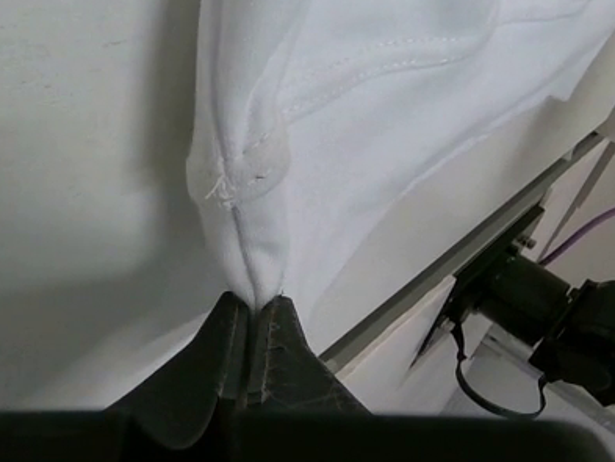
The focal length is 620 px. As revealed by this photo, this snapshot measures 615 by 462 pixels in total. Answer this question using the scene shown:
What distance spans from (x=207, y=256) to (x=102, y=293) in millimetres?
34

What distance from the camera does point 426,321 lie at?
1.434 feet

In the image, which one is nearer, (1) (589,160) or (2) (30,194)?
(2) (30,194)

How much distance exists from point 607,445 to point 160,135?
772 millimetres

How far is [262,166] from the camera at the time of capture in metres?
0.140

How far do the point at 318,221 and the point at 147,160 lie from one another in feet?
0.278

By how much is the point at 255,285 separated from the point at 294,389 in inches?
2.26

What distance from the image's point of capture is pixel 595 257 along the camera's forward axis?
77.9 cm

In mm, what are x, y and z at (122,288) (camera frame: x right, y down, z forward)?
(-43, 14, 142)

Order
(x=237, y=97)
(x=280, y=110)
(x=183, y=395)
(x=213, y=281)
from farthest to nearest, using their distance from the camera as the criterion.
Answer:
(x=213, y=281) > (x=280, y=110) > (x=237, y=97) > (x=183, y=395)

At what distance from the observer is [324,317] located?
27.4 cm

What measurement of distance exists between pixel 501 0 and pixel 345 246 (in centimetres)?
10.6

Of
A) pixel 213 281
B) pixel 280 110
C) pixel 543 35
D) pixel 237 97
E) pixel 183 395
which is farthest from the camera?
pixel 543 35

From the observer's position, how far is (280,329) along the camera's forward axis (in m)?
0.117

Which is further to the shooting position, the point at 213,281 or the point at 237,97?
the point at 213,281

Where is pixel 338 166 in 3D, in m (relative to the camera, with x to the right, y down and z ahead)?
(0.010, -0.020, 0.194)

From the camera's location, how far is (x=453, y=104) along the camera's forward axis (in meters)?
0.244

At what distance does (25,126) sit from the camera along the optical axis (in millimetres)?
97

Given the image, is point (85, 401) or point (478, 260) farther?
point (478, 260)

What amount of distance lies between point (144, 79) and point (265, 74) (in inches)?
1.19

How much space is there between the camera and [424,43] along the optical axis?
0.194 m

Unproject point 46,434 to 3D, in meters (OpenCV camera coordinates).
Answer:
(-0.014, 0.011, 0.033)

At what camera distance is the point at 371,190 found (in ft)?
0.723
